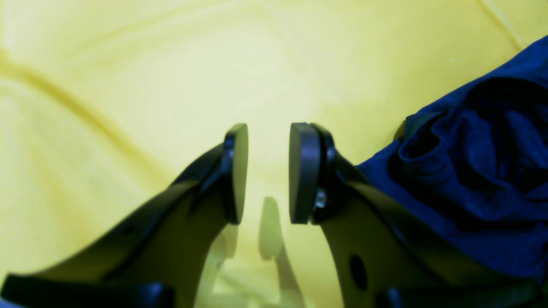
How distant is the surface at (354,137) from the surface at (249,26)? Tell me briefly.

About 153 millimetres apart.

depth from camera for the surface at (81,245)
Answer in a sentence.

The surface at (81,245) sits about 166 millimetres away.

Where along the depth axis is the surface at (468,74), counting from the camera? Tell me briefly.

Depth: 249 millimetres.

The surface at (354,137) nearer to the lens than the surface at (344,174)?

nope

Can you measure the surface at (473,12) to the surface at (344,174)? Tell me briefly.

About 339 millimetres.

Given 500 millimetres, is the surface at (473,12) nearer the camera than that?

yep

